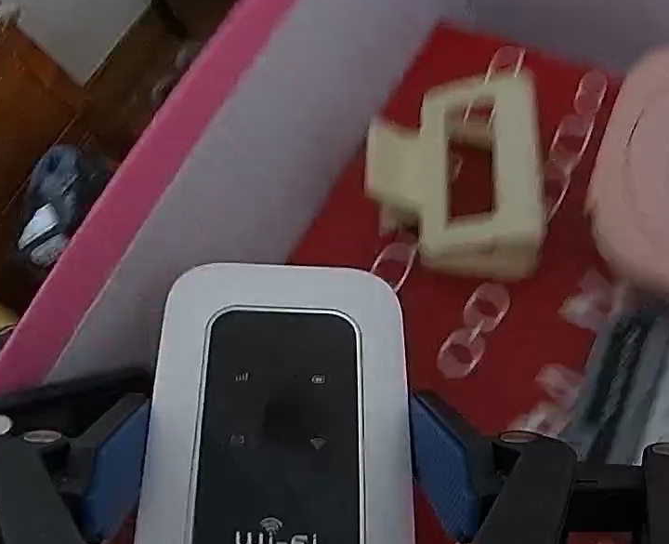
Roughly how far is the white pocket Wi-Fi router at (276, 428) from the pink box at (244, 46) in the actual scene?
approx. 10.6 centimeters
What depth would a depth sensor at the camera report for the pink box at (244, 46)?
approx. 17.8 centimeters
Estimate the distance that separates the point at (623, 482) and the point at (524, 121).
approx. 12.6 centimeters
Need the closer of the white pocket Wi-Fi router at (276, 428) and the point at (356, 107) to the camera.
the white pocket Wi-Fi router at (276, 428)
depth check: the point at (623, 482) beyond the point at (417, 272)? Reply YES or NO.
NO
